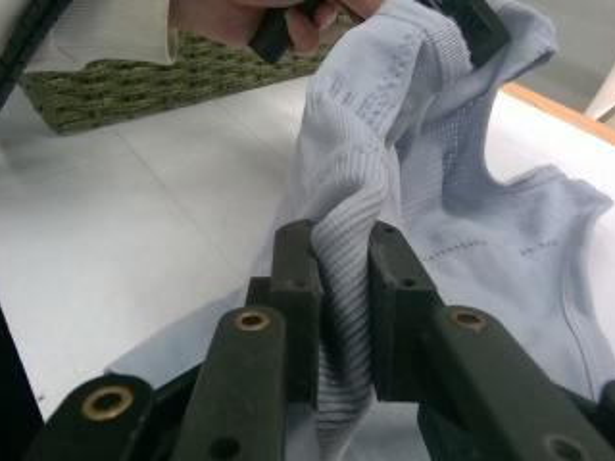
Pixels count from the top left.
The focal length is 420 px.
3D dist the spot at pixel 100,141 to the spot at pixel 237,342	29.4 centimeters.
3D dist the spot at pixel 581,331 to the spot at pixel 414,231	10.0 centimeters.
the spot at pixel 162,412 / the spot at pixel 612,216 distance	37.3 centimeters.
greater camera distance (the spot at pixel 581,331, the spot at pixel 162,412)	The spot at pixel 581,331.
